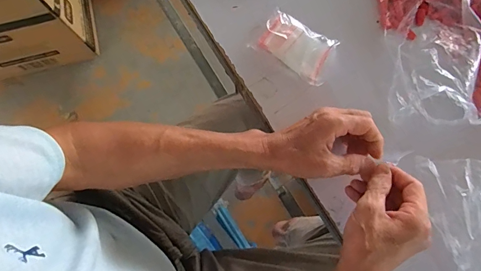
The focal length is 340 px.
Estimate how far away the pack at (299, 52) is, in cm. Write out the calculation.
Opposite edges: (257, 28), (330, 67)
Real span ≈ 11.1 cm
Span in the image = √((330 - 257)² + (67 - 28)²) = 83 px
Depth = focal length · real span / span in the image = 340 · 11.1 / 83 = 45.5 cm
